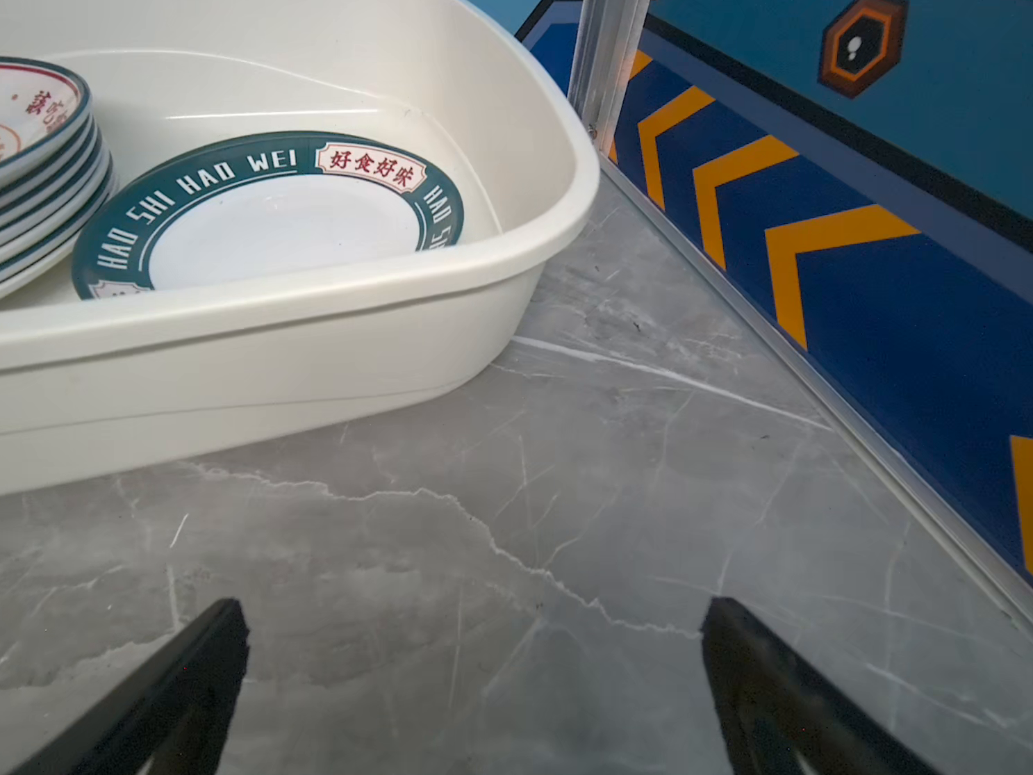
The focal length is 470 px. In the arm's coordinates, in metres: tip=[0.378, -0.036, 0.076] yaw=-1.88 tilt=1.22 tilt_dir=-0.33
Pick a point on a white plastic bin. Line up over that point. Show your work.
White plastic bin: at (146, 384)
Going straight down, the gripper lands at: (457, 690)
Offset right in the picture ≈ -0.088 m
Offset up in the picture ≈ 0.057 m
Picture right, in the arm's axes = (cos(yaw), sin(yaw)) = (cos(-1.88), sin(-1.88)) = (-0.304, -0.953)
Picture up, in the arm's axes = (-sin(yaw), cos(yaw)) = (0.953, -0.304)
Move = offset right × picture right + offset up × picture up = -0.088 × (-0.304, -0.953) + 0.057 × (0.953, -0.304) = (0.081, 0.067) m
Target = tip + move = (0.378, -0.036) + (0.081, 0.067) = (0.459, 0.031) m
Distance to move = √(0.081² + 0.067²) = 0.105 m
Lined up before moving (within 0.02 m)? 0.105 ≥ 0.02, so no
